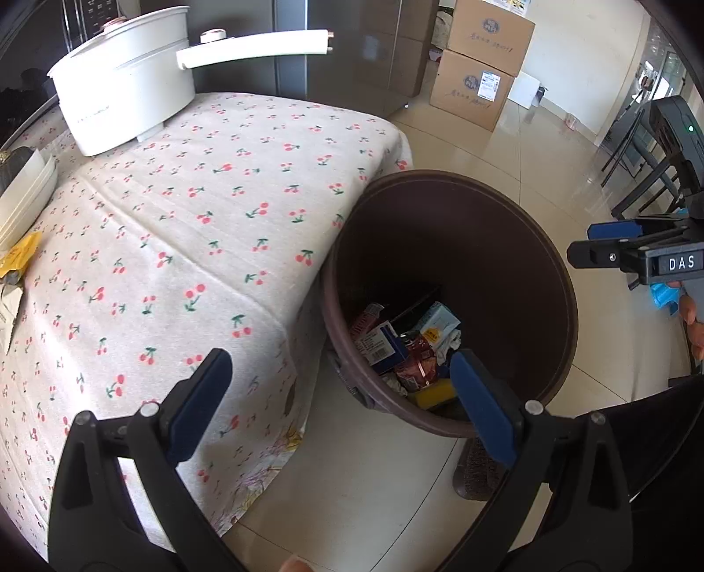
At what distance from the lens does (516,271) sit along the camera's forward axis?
286 mm

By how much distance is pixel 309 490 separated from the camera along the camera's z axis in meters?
0.328

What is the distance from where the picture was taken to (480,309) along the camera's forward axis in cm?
37.0

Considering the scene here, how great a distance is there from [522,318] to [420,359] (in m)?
0.160

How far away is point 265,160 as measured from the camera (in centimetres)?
22.1

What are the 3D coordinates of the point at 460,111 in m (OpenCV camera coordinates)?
(0.541, -0.739, 0.962)

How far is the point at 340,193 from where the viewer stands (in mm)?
197

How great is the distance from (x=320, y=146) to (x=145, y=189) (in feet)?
0.580

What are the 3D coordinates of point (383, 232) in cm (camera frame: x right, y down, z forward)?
(4.9, -5.1, 30.3)

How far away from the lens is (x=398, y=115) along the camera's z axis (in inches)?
35.30

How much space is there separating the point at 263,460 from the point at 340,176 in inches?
10.52

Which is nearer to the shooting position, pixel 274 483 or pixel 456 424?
pixel 456 424

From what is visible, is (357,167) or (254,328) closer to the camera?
(254,328)

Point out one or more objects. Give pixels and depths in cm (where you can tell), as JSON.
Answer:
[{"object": "brown trash bin", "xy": [567, 308], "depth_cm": 20.0}, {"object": "blue biscuit box", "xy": [383, 347], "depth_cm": 35.0}, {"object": "yellow wrapper", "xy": [17, 255]}, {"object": "white pot", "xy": [123, 101]}, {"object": "table", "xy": [198, 219], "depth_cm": 17.7}]

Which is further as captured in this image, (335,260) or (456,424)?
(335,260)

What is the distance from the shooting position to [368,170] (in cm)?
22.0

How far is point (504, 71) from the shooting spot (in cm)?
71.2

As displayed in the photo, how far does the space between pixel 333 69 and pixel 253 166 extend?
37.2cm
